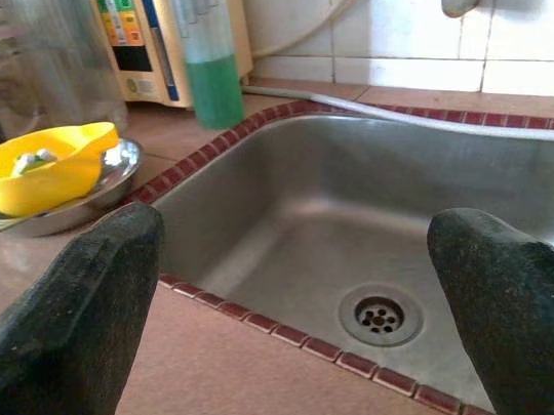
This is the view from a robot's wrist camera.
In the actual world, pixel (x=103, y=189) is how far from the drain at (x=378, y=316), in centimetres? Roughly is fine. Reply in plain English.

The distance is about 31cm.

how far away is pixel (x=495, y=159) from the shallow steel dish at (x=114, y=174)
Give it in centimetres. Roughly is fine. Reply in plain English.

38cm or so.

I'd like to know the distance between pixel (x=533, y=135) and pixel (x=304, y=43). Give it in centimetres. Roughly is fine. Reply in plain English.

Close to 32cm.

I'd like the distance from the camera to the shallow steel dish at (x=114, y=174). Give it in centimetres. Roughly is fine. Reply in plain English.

The camera is 37cm from the shallow steel dish at (x=114, y=174).

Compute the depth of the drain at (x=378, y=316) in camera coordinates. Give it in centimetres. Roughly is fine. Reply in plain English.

It's 45cm away.

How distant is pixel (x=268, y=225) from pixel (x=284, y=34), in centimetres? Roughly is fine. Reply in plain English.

Looks like 28cm.

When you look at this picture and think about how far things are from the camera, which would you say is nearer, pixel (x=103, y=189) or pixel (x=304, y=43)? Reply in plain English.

Pixel (x=103, y=189).

